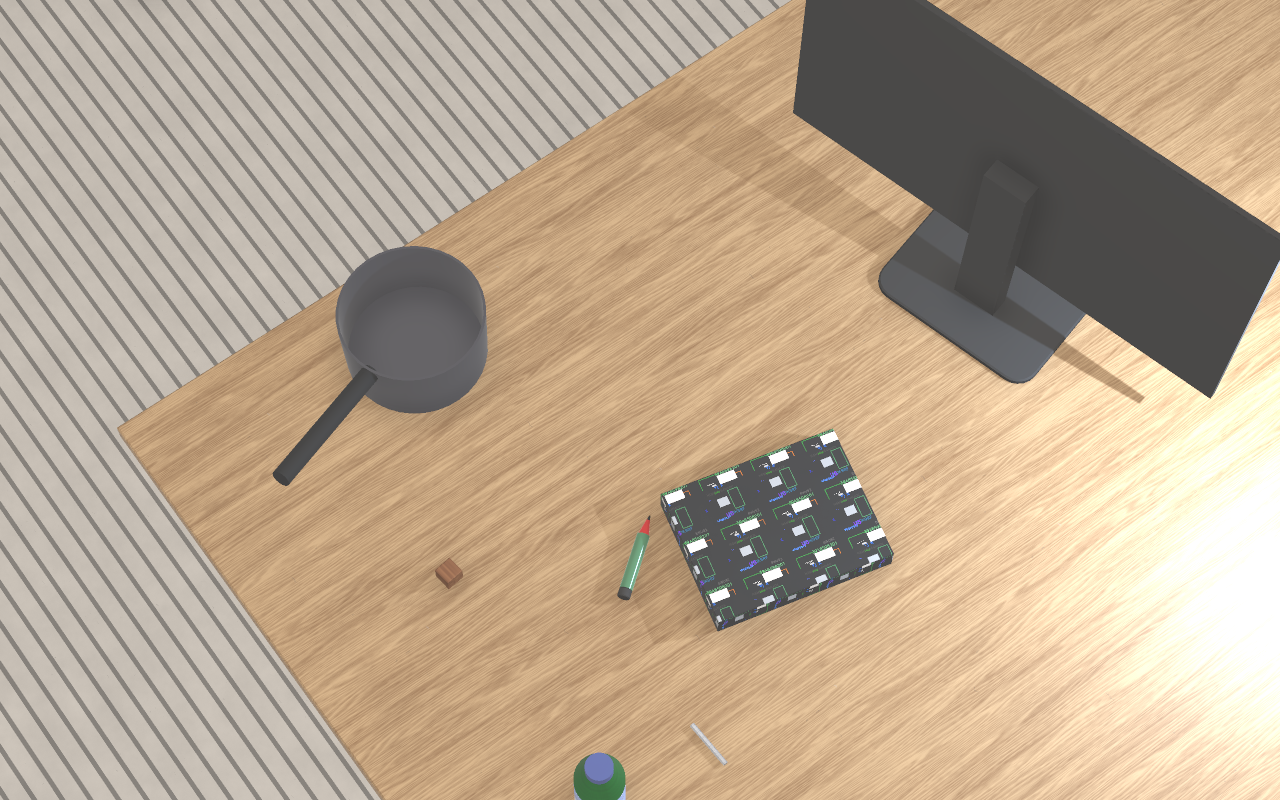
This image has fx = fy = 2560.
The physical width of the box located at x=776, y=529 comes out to 0.22 m.
